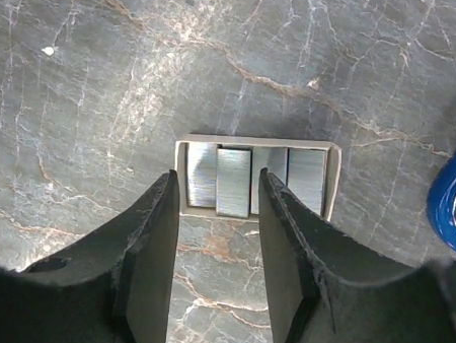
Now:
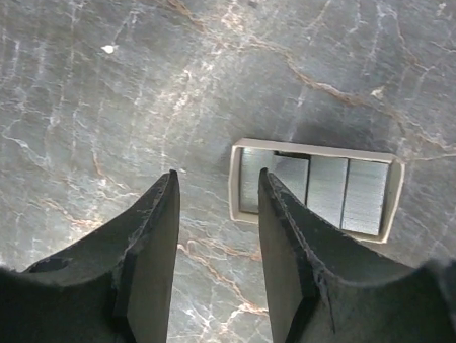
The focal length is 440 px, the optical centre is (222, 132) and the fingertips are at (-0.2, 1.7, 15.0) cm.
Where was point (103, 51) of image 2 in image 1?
[43, 53]
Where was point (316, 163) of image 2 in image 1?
[258, 154]
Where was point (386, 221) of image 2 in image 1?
[327, 207]
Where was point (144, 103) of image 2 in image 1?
[87, 103]
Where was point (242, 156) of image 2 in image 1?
[187, 152]
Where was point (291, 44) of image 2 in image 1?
[229, 39]
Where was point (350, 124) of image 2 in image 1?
[289, 115]
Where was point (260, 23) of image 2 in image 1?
[198, 20]
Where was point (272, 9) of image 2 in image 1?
[208, 6]
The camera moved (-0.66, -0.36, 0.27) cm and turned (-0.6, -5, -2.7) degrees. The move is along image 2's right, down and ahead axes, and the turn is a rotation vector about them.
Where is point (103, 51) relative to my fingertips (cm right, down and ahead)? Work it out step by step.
Same point in image 1: (43, 53)
Lens distortion: small, but the point shifts too little to triangulate reliably
Depth by eye ≈ 18.0 cm
Right of the camera = (x - centre x) · depth / focal length = (103 - 222) · 18.0 / 440 = -4.9 cm
Down from the camera = (y - centre y) · depth / focal length = (51 - 132) · 18.0 / 440 = -3.3 cm
Offset = (right, down, depth) - fingertips = (-4.9, -3.3, 18.0) - (-0.2, 1.7, 15.0) = (-4.7, -5.0, 3.0) cm
Between the fingers? no
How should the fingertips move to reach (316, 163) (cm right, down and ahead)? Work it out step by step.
Same point in image 1: (258, 154)
Lens distortion: small
Without the rotation = (258, 154) rotated by (0.6, 5, 2.7) degrees = (296, 152)
Shift in x = 296 - 316 = -20 px
Pixels from centre = 296 - 222 = 74 px
Depth = (focal length · move right - pixels from centre · move ahead) / shift = (440 · (-0.66) - 74 · 0.27) / (-20) = (-290.4 - 19.98) / (-20) = -310.38 / (-20) = 15.5 cm
Right of the camera = (x - centre x) · depth / focal length = (316 - 222) · 15.5 / 440 = 3.3 cm
Down from the camera = (y - centre y) · depth / focal length = (163 - 132) · 15.5 / 440 = 1.1 cm
Offset = (right, down, depth) - fingertips = (3.3, 1.1, 15.5) - (-0.2, 1.7, 15.0) = (3.5, -0.6, 0.5) cm
Between the fingers? maybe
